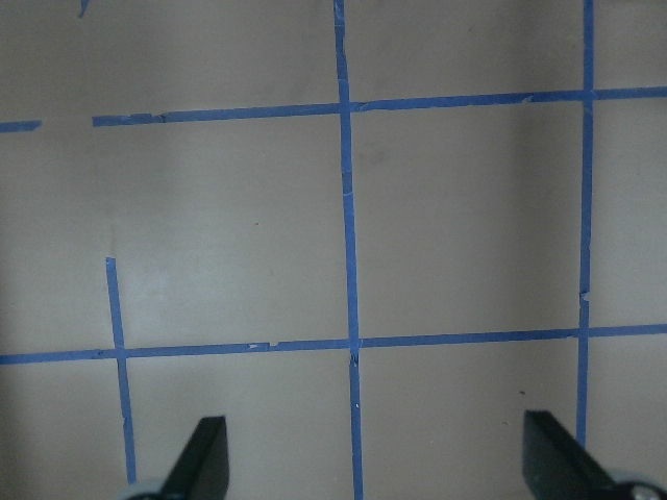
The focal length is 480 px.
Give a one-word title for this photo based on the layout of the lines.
Grid
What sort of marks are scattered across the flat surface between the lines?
It has a few small dark specks and faint smudges.
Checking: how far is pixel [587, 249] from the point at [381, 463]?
about 0.309 m
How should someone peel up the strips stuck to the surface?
Lift one end and pull it back slowly at a low angle so the strip doesn't tear.
